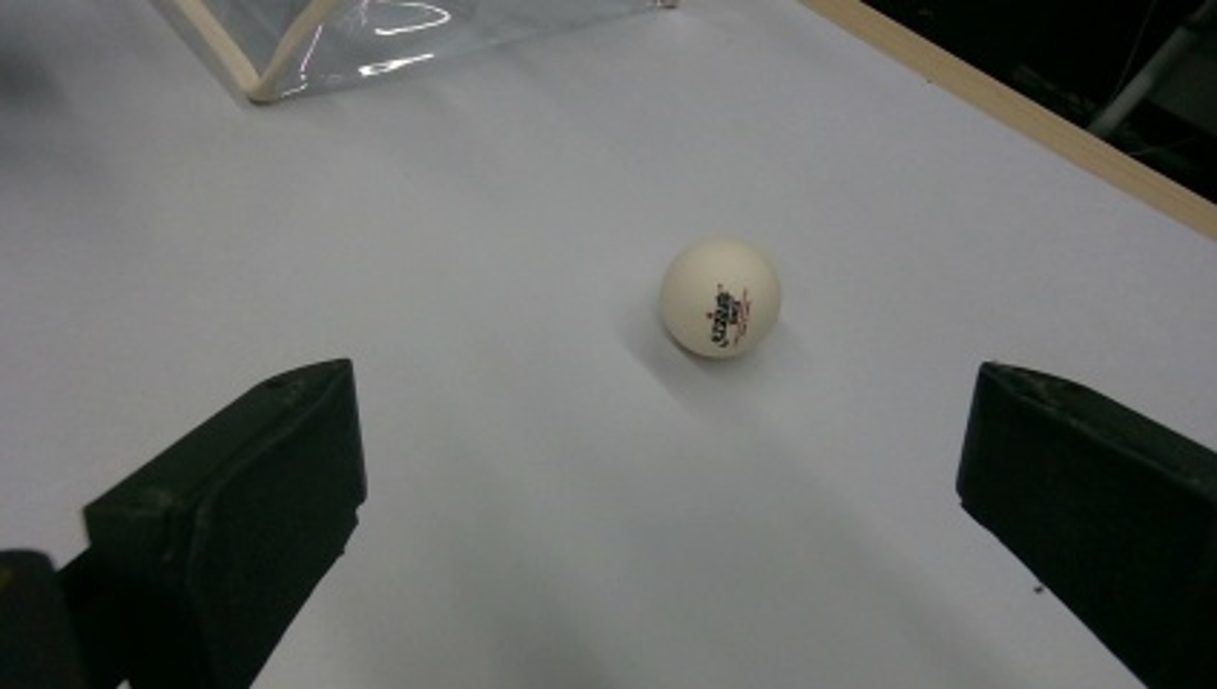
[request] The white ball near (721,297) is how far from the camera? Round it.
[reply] 0.19 metres.
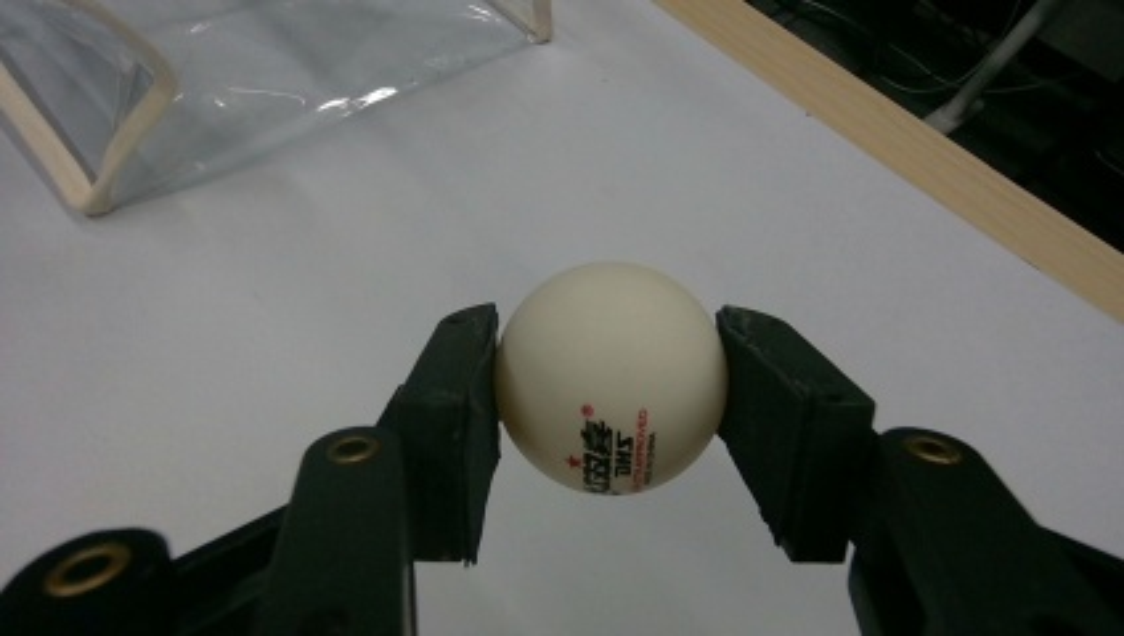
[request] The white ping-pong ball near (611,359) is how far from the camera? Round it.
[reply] 0.08 metres.
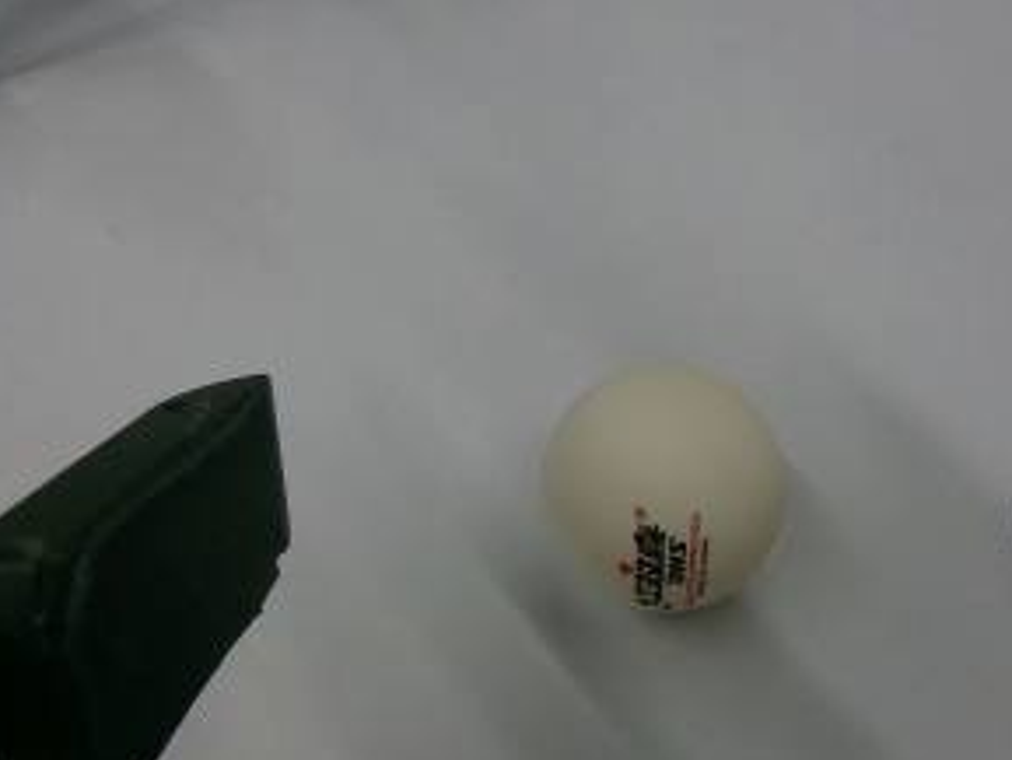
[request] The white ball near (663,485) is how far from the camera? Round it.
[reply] 0.11 metres.
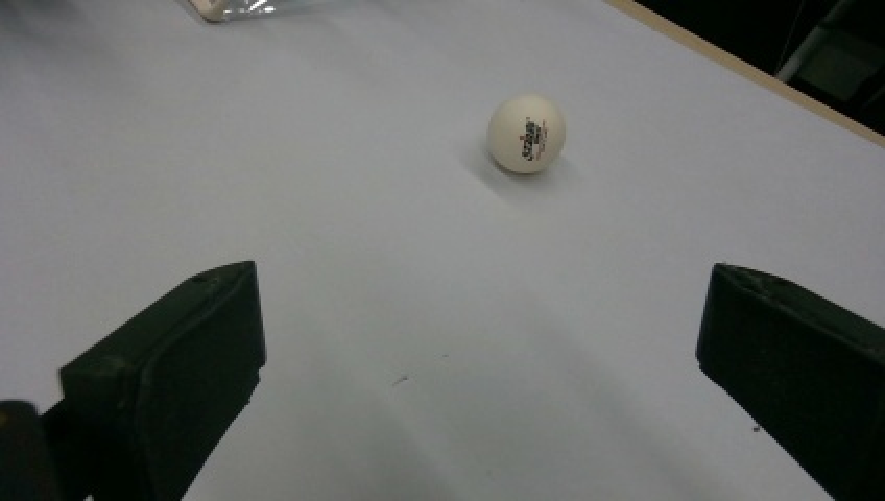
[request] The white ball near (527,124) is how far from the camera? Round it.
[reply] 0.22 metres.
